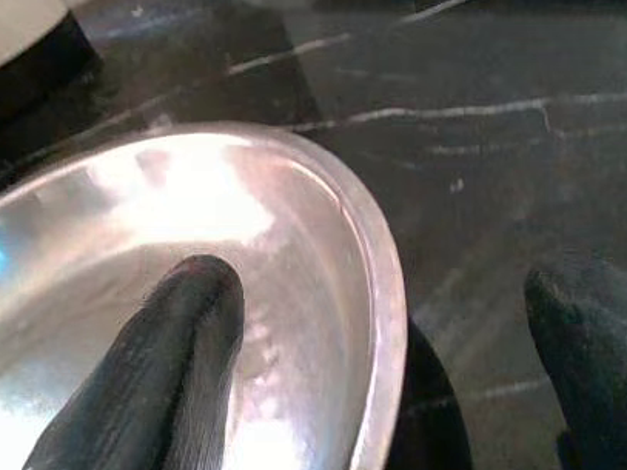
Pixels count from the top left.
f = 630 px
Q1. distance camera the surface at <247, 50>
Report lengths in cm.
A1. 32.5

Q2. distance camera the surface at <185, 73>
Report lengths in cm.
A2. 33.5

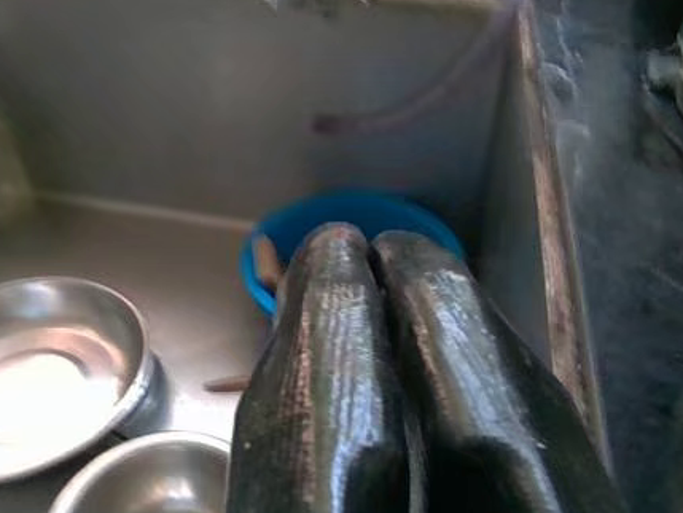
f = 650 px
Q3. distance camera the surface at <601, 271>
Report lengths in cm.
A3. 18.8

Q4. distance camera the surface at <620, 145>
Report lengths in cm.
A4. 25.0

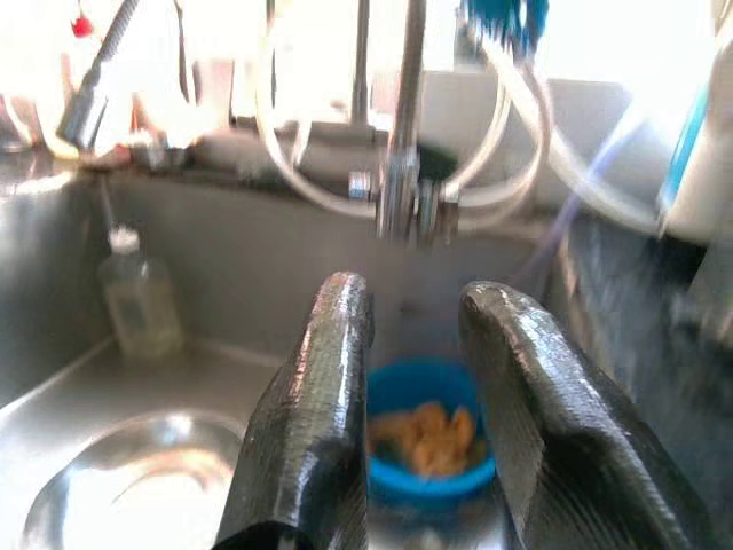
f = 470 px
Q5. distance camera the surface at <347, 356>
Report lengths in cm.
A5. 6.7

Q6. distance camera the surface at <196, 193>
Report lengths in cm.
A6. 52.0

